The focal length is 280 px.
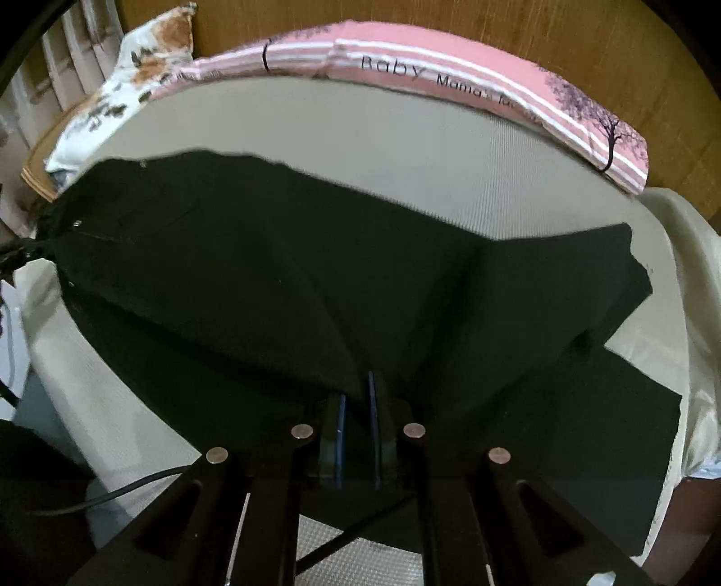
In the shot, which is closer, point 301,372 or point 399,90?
point 301,372

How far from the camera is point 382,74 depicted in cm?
29.7

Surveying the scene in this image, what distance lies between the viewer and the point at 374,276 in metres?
0.17

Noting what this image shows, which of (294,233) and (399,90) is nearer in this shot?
(294,233)

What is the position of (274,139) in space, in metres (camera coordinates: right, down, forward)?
(-0.096, -0.190, 0.268)

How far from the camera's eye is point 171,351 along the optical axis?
0.518ft

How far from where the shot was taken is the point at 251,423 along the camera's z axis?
141mm

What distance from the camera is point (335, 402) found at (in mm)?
96

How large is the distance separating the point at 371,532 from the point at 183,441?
13.3cm

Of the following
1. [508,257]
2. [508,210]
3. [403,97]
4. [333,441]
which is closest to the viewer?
[333,441]

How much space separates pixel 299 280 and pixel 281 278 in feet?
0.04

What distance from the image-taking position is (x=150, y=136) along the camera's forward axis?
316mm

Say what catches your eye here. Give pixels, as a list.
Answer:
- pink striped pillow (450, 67)

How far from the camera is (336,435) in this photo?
0.260 ft

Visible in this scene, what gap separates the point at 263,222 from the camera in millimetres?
189

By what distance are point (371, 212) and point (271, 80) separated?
40.1 centimetres

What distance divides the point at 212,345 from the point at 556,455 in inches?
8.89

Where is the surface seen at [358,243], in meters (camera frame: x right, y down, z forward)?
(0.001, -0.041, 0.182)
